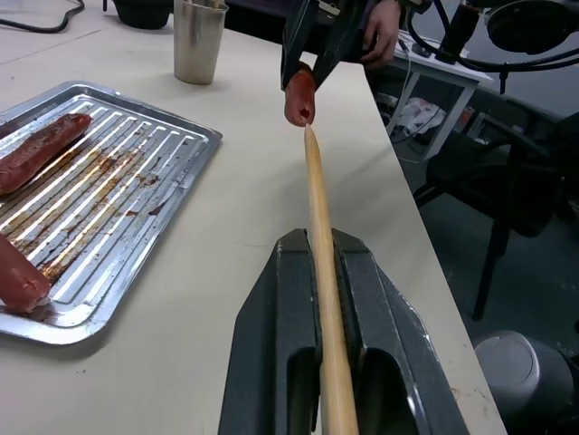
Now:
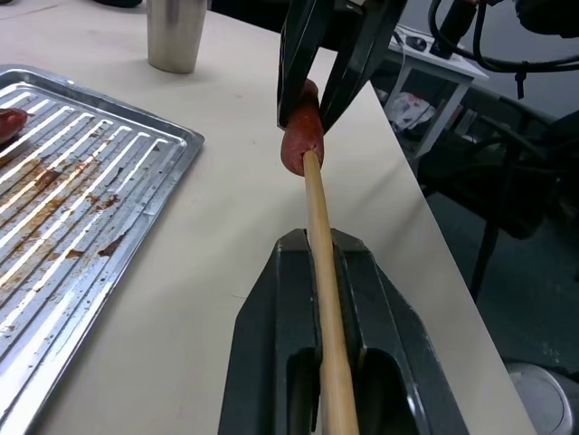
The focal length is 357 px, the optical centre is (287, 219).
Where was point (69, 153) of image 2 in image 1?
[120, 146]
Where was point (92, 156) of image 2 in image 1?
[138, 148]
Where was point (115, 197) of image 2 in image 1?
[156, 177]
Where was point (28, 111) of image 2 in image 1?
[90, 115]
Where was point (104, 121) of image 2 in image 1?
[144, 123]
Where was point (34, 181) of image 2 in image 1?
[99, 165]
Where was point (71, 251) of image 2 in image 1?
[129, 211]
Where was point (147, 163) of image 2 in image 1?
[178, 154]
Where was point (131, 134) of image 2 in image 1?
[165, 132]
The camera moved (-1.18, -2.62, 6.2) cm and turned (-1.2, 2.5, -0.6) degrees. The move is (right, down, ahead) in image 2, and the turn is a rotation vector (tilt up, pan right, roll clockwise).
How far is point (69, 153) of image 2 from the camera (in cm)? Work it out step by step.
In image 1: (120, 146)
Lens distortion: small
With the camera's turn undone = (120, 146) rotated by (1.2, -2.5, 0.6) degrees = (101, 135)
Parallax in x = 101 - 69 = 32 px
Pixels from centre = 101 - 287 = -186 px
Depth = (focal length × move right - pixels from centre × move ahead) / parallax = (357 × (-1.18) - (-186) × 6.2) / 32 = (-421.26 - (-1153.2)) / 32 = 731.94 / 32 = 22.9 cm
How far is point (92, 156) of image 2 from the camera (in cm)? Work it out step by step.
In image 1: (138, 148)
Lens distortion: small
With the camera's turn undone = (138, 148) rotated by (1.2, -2.5, 0.6) degrees = (119, 137)
Parallax in x = 119 - 92 = 27 px
Pixels from centre = 119 - 287 = -168 px
Depth = (focal length × move right - pixels from centre × move ahead) / parallax = (357 × (-1.18) - (-168) × 6.2) / 27 = (-421.26 - (-1041.6)) / 27 = 620.34 / 27 = 23.0 cm
